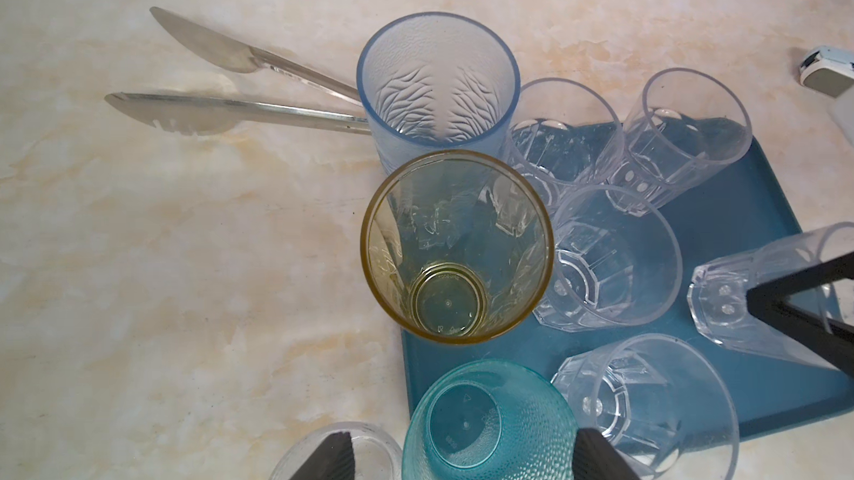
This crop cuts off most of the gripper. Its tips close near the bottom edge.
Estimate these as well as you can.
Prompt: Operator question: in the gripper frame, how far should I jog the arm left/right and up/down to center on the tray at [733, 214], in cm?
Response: Move the gripper 26.6 cm right and 4.2 cm down.

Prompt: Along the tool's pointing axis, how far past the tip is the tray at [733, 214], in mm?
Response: The tray at [733, 214]: 265 mm.

